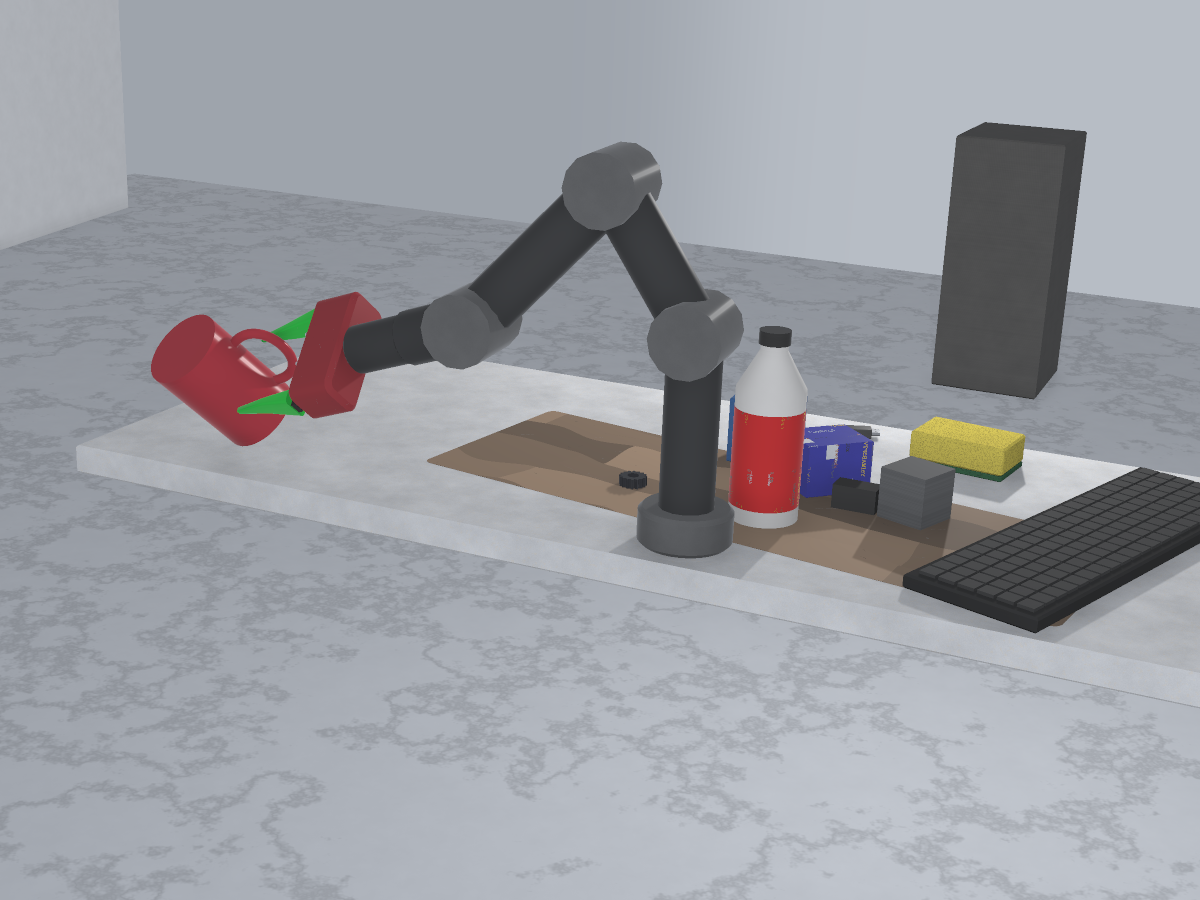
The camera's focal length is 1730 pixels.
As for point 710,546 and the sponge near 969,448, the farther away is the sponge near 969,448.
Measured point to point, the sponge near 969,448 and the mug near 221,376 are 75 cm apart.
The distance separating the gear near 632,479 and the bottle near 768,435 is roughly 17 cm.
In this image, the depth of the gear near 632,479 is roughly 170 cm.
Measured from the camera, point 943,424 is 183 cm away.
